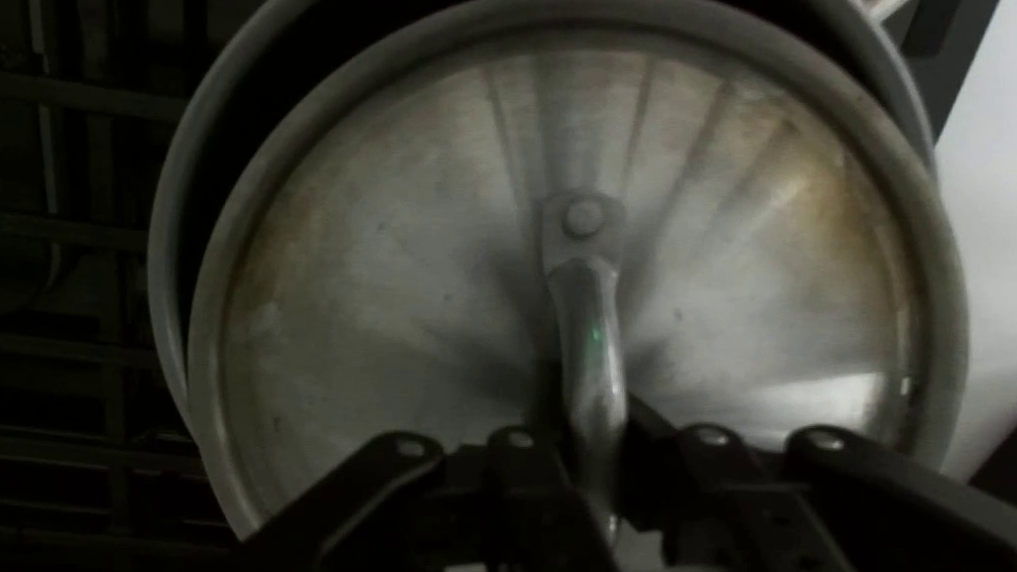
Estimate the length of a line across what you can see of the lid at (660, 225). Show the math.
Real size: about 16.9 cm
Opposite edges: (198, 285), (933, 191)
Apparent size = sqrt((933 - 198)^2 + (285 - 191)^2) = 741 px
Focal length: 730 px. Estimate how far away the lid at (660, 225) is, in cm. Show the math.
Depth = focal length * real size / apparent size = 730 * 16.9 / 741 = 16.6 cm
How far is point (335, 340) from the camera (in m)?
0.179
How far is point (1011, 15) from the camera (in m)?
0.267
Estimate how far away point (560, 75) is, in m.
0.161
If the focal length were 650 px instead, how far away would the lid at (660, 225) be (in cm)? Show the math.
Depth = focal length * real size / apparent size = 650 * 16.9 / 741 = 14.8 cm
